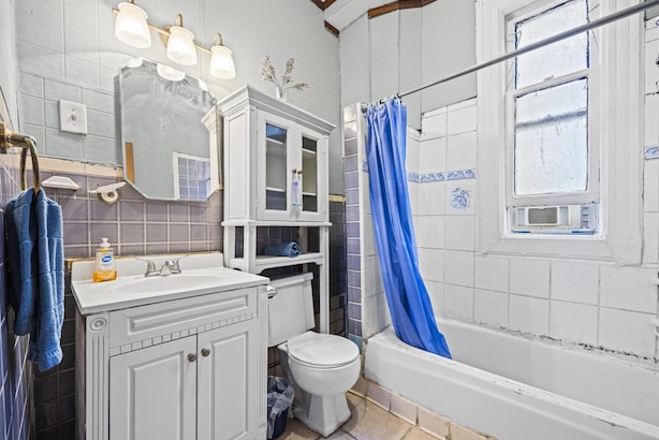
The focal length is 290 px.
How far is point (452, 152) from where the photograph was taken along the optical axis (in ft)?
6.89

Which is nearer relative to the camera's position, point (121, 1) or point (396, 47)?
point (121, 1)

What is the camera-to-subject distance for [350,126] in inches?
74.6

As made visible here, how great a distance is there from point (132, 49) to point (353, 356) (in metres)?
1.88

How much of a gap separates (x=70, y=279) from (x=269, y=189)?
951 millimetres

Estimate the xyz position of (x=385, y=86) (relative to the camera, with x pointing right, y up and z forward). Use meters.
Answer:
(0.45, 1.06, 2.27)

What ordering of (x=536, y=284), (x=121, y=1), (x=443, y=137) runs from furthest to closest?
(x=443, y=137)
(x=536, y=284)
(x=121, y=1)

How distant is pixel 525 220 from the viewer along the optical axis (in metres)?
1.88

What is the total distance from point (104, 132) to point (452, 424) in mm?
2159

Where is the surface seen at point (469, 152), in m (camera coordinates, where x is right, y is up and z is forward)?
(0.99, 0.48, 2.02)

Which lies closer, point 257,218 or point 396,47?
point 257,218

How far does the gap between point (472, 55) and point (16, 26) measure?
95.6 inches

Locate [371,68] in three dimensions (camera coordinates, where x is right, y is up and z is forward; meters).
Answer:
(0.34, 1.23, 2.32)

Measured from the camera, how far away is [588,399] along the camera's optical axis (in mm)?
1503

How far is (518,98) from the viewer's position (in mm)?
1914

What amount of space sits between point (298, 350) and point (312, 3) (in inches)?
100

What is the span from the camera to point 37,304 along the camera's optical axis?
654 millimetres

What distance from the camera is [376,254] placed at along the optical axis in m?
1.93

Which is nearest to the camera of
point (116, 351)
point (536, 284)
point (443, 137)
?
point (116, 351)

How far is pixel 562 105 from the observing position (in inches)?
69.7

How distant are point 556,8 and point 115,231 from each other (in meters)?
2.83

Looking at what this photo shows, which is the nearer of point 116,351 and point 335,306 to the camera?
point 116,351

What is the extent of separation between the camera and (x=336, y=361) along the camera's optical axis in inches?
56.1
